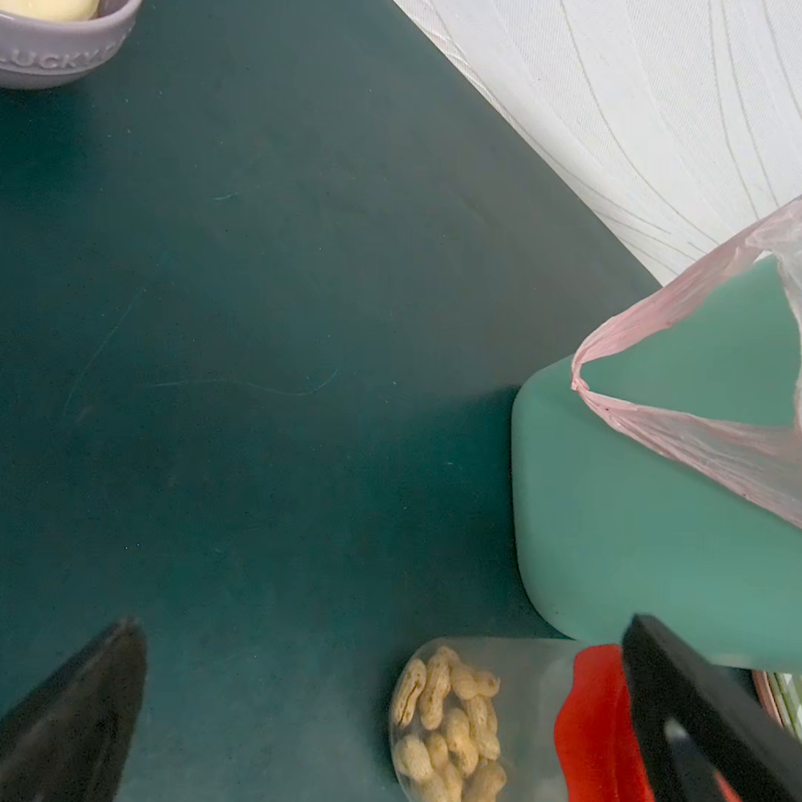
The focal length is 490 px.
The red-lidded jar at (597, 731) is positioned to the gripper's right.
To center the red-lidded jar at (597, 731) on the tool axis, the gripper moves 7 cm right and 8 cm down.
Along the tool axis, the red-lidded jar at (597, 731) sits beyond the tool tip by 3 cm.
